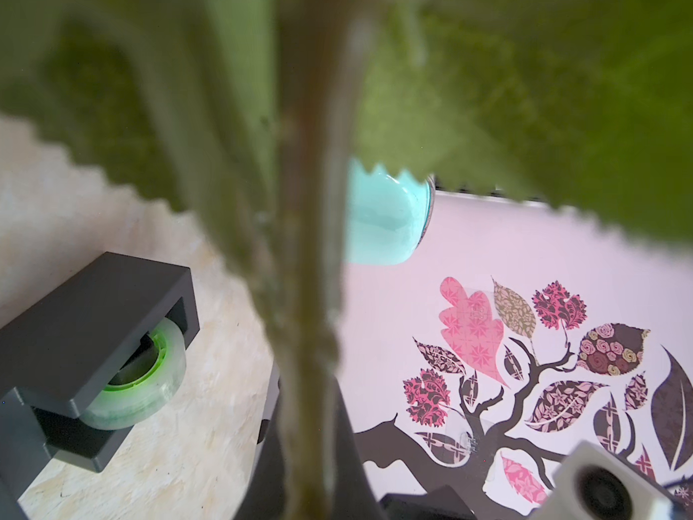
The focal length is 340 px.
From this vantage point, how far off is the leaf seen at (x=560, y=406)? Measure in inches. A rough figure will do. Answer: approximately 22 in
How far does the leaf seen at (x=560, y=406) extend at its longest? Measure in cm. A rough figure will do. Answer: approximately 11 cm
